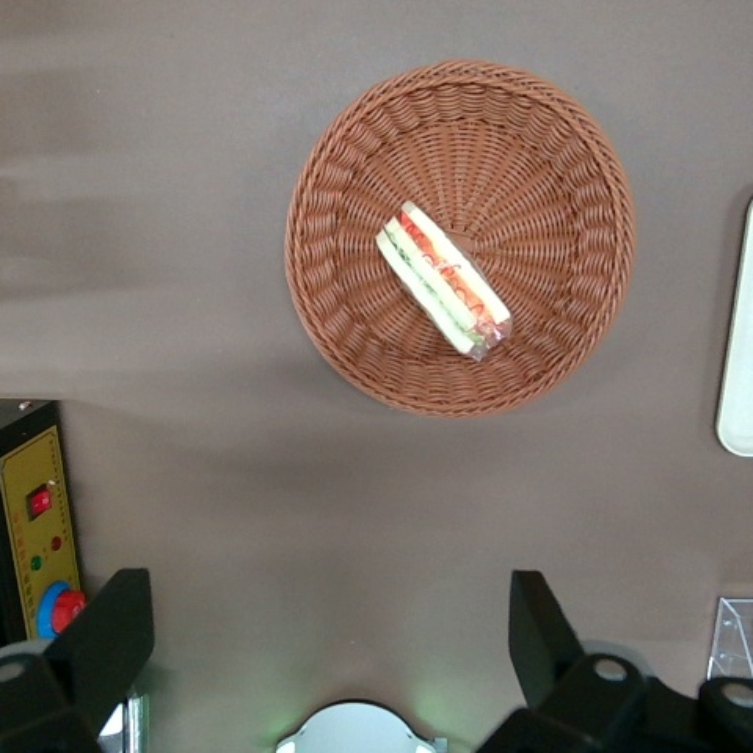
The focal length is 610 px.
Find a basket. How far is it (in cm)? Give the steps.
Position in the image: (490, 148)
Opposite edges: (459, 61), (459, 416)
Apparent size = 416 - 61 = 355 px
Real size: about 29.4 cm
Depth = focal length * real size / apparent size = 610 * 29.4 / 355 = 50.5 cm
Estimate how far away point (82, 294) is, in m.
0.59
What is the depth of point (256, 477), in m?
0.64
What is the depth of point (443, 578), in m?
0.66
